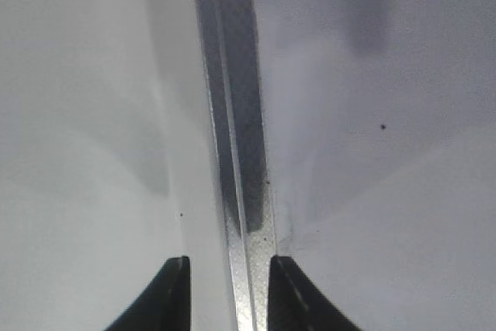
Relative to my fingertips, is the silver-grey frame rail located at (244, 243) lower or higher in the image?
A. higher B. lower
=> A.
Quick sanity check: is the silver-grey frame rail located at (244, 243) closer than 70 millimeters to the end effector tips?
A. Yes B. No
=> A.
